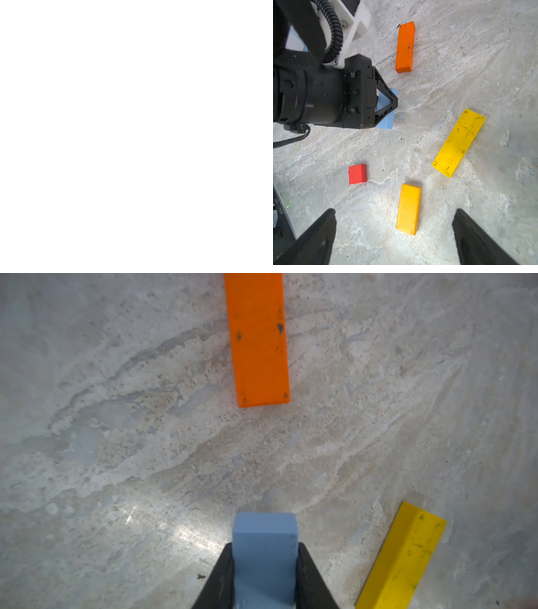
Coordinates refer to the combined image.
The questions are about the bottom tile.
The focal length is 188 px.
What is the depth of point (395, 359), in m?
0.128
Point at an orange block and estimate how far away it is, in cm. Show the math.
Location: (258, 340)
Edge pixels: (230, 340), (286, 337)
Size in the image = sqrt((286 - 230)^2 + (340 - 337)^2) = 56 px
True size ≈ 2.9 cm
Distance from the camera = focal length * true size / size in the image = 188 * 2.9 / 56 = 9.7 cm
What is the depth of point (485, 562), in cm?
17.6
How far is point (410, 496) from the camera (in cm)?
14.7
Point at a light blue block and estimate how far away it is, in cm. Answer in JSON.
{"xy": [264, 552], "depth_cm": 8.2}
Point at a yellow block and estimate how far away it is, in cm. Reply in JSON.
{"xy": [403, 559], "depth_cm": 13.5}
